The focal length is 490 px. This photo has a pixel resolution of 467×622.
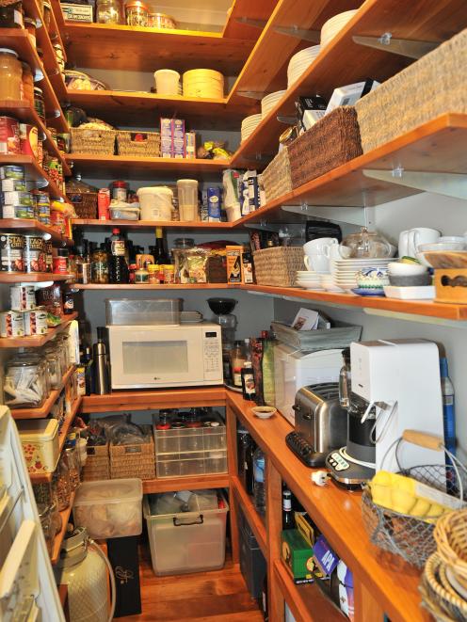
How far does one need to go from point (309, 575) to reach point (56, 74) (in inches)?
88.6

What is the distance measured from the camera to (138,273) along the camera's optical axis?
2664 mm

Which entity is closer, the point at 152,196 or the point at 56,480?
the point at 56,480

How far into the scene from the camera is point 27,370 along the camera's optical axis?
1603 mm

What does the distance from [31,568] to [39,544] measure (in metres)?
0.05

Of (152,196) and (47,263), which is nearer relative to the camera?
(47,263)

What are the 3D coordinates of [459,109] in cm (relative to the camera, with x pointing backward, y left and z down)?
(-86, -40, -36)

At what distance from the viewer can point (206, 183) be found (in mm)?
3084

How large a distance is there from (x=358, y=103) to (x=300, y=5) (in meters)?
0.65

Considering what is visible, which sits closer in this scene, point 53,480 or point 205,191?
point 53,480

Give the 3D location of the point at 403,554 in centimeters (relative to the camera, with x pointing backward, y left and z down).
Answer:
(-95, -33, 48)

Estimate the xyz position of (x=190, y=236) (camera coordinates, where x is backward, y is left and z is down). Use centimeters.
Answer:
(-305, 27, -47)

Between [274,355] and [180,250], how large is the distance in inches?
37.6

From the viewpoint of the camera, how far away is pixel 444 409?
1.33 meters

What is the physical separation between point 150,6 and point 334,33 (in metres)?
1.85

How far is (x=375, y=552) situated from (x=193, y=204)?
2.11 metres

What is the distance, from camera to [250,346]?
259 cm

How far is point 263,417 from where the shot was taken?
2074 mm

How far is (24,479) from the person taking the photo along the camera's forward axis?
46.9 inches

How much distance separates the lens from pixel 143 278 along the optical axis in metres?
2.66

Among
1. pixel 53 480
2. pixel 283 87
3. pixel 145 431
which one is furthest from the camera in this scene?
pixel 145 431

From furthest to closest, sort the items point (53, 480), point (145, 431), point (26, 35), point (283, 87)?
point (145, 431), point (283, 87), point (53, 480), point (26, 35)

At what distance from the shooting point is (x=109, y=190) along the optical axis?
2727mm
